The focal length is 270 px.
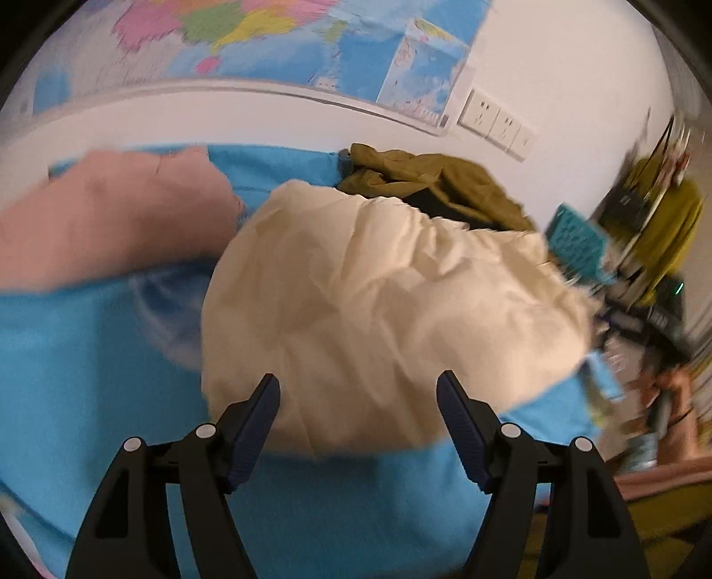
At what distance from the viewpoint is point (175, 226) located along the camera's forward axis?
0.635 feet

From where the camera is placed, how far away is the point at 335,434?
4.92 inches

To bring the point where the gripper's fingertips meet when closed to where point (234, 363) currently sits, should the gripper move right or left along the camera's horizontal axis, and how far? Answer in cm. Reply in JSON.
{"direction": "left", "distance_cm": 6.1}

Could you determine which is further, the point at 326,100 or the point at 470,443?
the point at 326,100

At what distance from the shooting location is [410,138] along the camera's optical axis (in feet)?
1.44

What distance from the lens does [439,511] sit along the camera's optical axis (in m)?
0.14

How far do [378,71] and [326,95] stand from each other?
9.7cm

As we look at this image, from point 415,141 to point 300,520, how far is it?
55.9 cm

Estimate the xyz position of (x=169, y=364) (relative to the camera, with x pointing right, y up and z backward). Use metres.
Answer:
(-0.128, -0.041, -0.154)

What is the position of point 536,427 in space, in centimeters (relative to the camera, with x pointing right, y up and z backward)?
(17.6, -12.1, -20.8)

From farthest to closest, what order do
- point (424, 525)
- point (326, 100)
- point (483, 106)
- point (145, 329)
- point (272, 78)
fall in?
point (483, 106) > point (326, 100) > point (272, 78) > point (145, 329) > point (424, 525)

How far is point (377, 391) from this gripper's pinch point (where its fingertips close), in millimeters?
16

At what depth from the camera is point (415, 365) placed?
0.509ft

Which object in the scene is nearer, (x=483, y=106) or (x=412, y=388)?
(x=412, y=388)

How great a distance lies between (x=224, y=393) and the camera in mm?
118

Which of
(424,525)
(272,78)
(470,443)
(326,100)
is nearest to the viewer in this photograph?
(470,443)

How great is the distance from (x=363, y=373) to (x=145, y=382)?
0.473 feet

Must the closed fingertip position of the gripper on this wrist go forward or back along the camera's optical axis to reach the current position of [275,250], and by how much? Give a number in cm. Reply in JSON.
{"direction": "forward", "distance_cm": 4.3}

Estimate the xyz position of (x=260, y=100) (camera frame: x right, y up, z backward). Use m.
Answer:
(-0.145, 0.308, -0.313)

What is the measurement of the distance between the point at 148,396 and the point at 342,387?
5.03 inches

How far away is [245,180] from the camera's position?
37.7 cm

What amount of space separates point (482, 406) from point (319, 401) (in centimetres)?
7.7

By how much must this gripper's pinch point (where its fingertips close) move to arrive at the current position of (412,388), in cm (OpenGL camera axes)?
(3.1, -1.1, -1.4)

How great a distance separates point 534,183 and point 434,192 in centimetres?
48.3

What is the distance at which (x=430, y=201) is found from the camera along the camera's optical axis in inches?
14.77

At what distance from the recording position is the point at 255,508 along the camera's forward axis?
0.11m

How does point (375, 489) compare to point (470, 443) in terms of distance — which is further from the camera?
point (375, 489)
